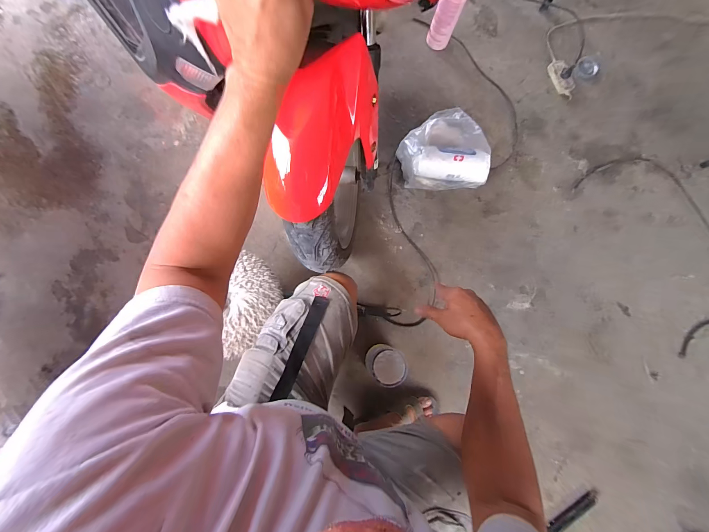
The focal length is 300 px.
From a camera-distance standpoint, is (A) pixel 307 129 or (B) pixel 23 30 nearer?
(A) pixel 307 129

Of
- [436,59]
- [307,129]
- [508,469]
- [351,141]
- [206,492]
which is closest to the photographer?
[206,492]

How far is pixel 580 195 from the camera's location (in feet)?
3.383

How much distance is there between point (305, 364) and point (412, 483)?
0.273 meters

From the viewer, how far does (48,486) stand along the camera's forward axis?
0.457ft

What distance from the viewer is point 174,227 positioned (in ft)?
1.044

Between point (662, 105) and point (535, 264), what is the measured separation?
71.0cm

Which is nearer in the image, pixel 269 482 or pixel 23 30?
pixel 269 482

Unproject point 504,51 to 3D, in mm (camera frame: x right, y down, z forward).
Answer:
(539, -772, 1074)

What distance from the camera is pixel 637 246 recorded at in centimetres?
98.1

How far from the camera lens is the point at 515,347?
0.938 meters

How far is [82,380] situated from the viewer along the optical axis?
7.62 inches

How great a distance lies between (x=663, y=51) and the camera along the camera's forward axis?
1121mm

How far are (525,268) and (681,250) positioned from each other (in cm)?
57.0

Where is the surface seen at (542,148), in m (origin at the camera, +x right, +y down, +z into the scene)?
(0.637, -0.397, 1.015)

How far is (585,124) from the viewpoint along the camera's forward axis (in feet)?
3.554

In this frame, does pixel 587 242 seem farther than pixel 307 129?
Yes

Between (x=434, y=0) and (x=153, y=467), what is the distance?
0.715 meters

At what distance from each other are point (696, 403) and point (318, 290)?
48.36 inches

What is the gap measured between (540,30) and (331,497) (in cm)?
151.6

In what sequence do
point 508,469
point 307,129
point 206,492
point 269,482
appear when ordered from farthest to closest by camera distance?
point 307,129, point 508,469, point 269,482, point 206,492

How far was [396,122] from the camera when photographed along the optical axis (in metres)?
1.027

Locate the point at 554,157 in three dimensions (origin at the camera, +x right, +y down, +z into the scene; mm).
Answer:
(678, -368, 1013)
